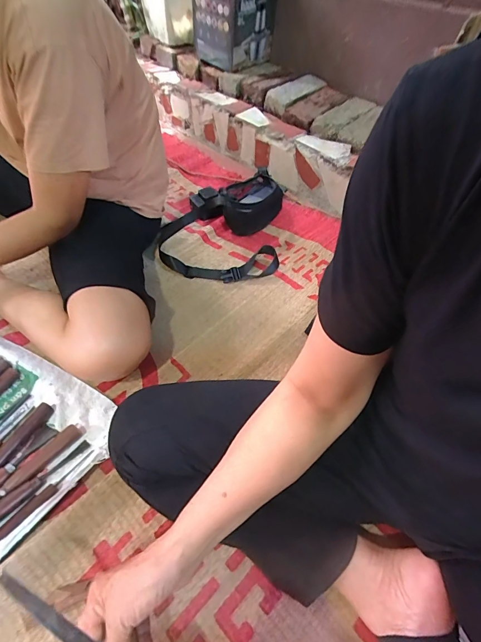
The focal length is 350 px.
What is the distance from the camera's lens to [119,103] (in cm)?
56.2

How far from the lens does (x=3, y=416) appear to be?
525mm

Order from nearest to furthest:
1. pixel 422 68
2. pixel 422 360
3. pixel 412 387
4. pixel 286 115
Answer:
pixel 422 68 → pixel 422 360 → pixel 412 387 → pixel 286 115

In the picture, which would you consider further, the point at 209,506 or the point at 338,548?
the point at 338,548

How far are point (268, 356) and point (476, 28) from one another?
2.497 ft

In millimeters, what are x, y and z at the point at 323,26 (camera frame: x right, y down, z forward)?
(232, -822, 986)

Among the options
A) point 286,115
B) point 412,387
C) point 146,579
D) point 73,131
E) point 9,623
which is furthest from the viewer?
point 286,115

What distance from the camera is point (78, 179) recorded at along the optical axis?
1.816 ft

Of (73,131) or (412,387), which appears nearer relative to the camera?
(412,387)

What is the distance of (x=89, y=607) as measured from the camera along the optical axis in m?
0.323

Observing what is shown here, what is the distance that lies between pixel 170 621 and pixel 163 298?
0.498 meters

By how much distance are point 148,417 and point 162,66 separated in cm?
119.9

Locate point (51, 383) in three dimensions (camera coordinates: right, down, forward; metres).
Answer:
(-0.300, 0.099, 0.559)

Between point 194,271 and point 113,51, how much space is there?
38.3 cm

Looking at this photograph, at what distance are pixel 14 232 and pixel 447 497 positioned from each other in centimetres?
67.4

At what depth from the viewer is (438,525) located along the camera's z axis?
0.327m

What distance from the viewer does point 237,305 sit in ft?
2.314

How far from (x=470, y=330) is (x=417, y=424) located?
0.112 m

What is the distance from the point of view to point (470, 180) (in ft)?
0.566

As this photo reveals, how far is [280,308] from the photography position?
2.317ft

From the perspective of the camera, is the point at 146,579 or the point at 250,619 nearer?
the point at 146,579

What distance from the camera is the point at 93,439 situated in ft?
1.683

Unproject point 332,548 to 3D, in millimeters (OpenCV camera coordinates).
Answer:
(105, 260, 403)
